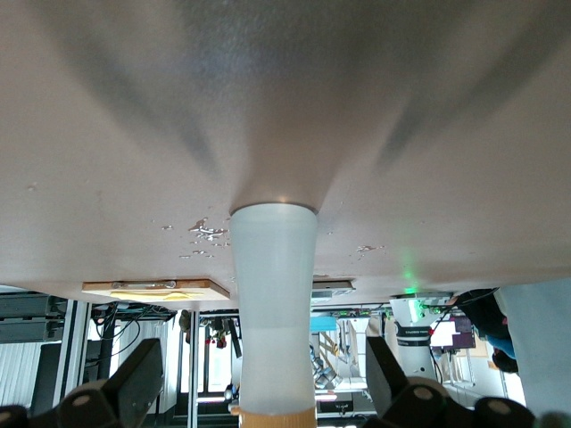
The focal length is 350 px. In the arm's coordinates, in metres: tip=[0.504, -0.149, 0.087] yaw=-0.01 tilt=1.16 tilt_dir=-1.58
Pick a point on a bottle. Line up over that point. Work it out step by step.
Bottle: pixel (272, 303)
Spot straight below the gripper: (265, 163)
Error right in the image ≈ 0.002 m
Error up in the image ≈ -0.068 m
Image right, in the arm's axes = (cos(yaw), sin(yaw)) = (cos(-0.01), sin(-0.01)) = (1.000, -0.010)
Image up, in the arm's axes = (-sin(yaw), cos(yaw)) = (0.010, 1.000)
Move = error right * image right + error up * image up = 0.002 * (1.000, -0.010) + (-0.068) * (0.010, 1.000) = (0.001, -0.068) m
Target = tip + move = (0.504, -0.149) + (0.001, -0.068) = (0.505, -0.217) m
Length of the move = sqrt(0.001^2 + (-0.068)^2) = 0.068 m
Lined up to begin with (within 0.02 m)? 0.068 >= 0.02, so no
